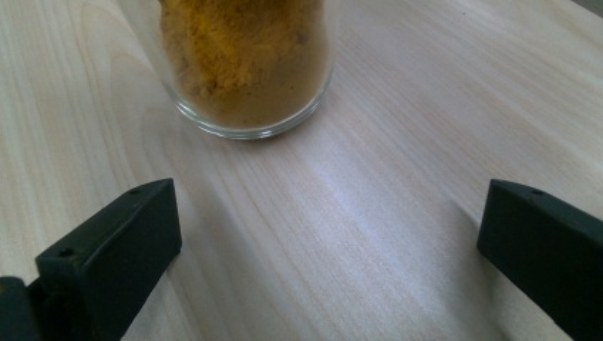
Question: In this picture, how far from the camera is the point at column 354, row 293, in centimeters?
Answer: 12.8 cm.

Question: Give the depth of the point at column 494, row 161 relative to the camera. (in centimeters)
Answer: 15.8 cm.

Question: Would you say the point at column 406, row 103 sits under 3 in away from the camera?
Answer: No.

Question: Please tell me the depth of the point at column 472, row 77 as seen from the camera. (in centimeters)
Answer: 18.4 cm.

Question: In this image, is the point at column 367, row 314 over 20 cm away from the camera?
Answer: No.

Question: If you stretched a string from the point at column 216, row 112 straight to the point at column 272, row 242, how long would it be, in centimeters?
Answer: 6.4 cm.

